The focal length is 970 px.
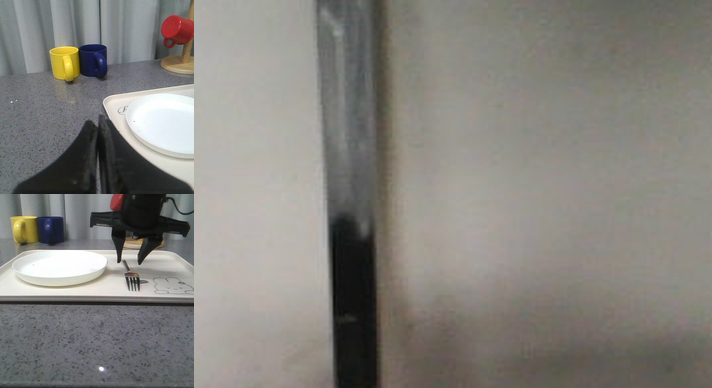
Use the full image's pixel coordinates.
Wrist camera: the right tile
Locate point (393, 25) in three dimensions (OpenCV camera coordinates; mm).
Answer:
(-9, -26, 151)

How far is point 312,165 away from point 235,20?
1.01 inches

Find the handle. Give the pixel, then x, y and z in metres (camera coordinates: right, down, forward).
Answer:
[351, 260], at (-0.015, 0.010, 0.146)

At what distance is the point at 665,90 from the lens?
150 mm

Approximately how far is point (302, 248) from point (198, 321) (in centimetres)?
2.0

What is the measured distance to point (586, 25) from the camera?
0.151 m

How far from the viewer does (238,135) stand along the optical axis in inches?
5.87

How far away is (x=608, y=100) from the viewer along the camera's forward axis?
15.0 cm

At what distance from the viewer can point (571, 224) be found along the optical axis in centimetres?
14.8

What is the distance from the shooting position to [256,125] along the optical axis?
0.149 metres

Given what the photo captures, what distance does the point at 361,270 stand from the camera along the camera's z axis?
14.6cm

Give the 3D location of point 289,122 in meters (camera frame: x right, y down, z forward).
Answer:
(-0.025, -0.011, 0.149)

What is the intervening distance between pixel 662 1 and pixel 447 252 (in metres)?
0.049

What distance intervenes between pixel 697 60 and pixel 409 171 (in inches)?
1.78

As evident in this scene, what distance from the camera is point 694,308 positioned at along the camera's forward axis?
147 millimetres
